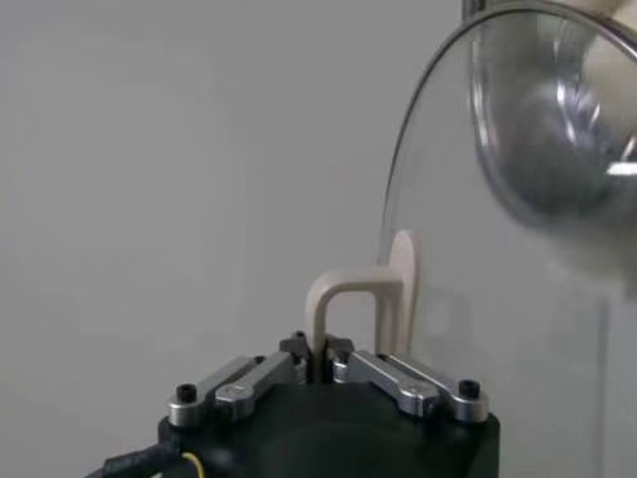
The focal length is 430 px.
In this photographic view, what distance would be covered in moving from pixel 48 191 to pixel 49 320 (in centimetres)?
18.7

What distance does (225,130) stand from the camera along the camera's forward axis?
0.56m

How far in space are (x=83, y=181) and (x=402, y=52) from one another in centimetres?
45.8

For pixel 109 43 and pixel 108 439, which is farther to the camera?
pixel 108 439

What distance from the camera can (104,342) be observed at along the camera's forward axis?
1.954 feet

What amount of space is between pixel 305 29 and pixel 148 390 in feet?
1.76

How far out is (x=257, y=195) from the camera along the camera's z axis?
22.10 inches

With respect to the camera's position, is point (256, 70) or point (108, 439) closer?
point (256, 70)

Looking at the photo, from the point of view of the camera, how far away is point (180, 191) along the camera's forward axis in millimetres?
570

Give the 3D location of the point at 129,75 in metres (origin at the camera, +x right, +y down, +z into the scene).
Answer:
(-0.254, -0.218, 0.555)

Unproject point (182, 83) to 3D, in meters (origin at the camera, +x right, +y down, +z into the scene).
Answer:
(-0.180, -0.204, 0.552)

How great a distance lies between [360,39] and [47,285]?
0.55 metres

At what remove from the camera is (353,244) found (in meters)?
0.56

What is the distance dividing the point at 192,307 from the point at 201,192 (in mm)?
159

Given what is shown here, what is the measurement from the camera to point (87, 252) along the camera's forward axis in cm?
58.7

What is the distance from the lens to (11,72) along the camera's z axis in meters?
0.56

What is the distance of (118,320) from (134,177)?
20.4 cm

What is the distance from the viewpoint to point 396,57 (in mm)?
530

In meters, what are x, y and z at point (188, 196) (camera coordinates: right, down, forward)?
(-0.177, -0.057, 0.570)

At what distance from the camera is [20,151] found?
0.57 metres
